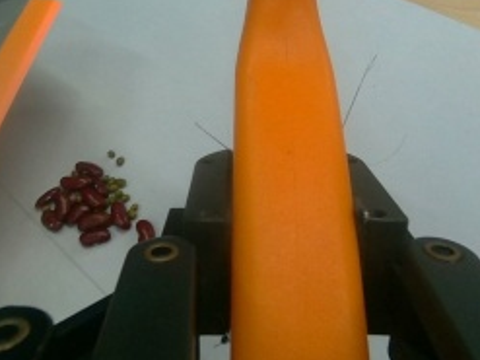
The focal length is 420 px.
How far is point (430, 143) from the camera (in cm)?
24.6
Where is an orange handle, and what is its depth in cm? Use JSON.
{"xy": [298, 314], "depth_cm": 6.9}
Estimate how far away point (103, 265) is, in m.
0.206
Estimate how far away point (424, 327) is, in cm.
6.5
